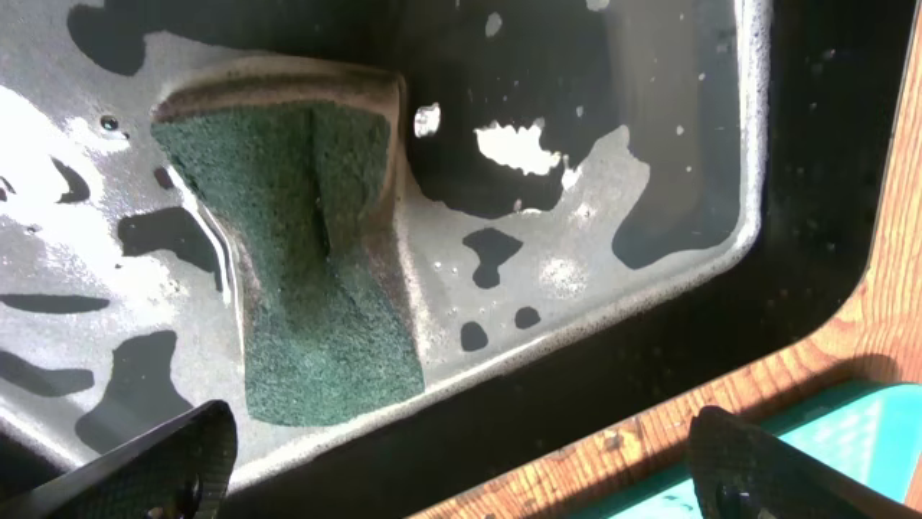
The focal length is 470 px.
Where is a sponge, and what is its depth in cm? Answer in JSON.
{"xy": [277, 129], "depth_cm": 9.4}
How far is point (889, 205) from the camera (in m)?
0.19
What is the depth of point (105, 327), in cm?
13.4
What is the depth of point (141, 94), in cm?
10.7
